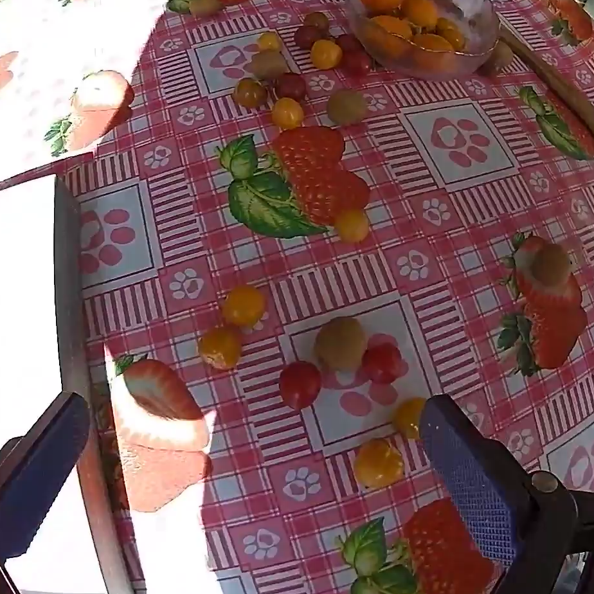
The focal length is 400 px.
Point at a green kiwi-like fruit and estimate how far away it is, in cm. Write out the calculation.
Position in the image: (342, 342)
Endpoints: (331, 371), (349, 317)
Span in pixels = sqrt((349 - 331)^2 + (371 - 317)^2) = 57 px
Real span ≈ 2.7 cm
Distance = focal length * real span / span in pixels = 400 * 2.7 / 57 = 18.9 cm
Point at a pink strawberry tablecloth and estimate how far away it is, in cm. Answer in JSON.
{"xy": [454, 145], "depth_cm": 23.4}
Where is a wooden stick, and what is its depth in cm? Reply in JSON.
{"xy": [564, 94], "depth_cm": 23.7}
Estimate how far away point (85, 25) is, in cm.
31.0
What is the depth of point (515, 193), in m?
0.219
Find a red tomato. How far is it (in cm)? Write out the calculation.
Position in the image: (300, 384)
Endpoints: (286, 403), (313, 362)
Span in pixels = sqrt((313 - 286)^2 + (403 - 362)^2) = 49 px
Real span ≈ 2.4 cm
Distance = focal length * real span / span in pixels = 400 * 2.4 / 49 = 19.6 cm
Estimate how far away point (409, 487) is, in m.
0.174
